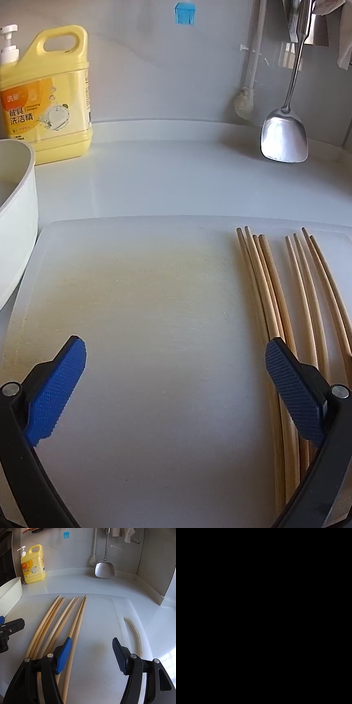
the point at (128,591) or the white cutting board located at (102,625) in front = white cutting board located at (102,625)
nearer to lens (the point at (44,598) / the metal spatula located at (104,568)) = point at (44,598)
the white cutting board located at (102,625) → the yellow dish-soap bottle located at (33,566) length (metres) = 0.45
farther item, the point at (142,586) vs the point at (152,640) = point at (142,586)
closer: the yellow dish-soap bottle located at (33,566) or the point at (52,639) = point at (52,639)
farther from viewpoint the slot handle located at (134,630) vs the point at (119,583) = point at (119,583)
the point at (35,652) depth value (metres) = 0.11
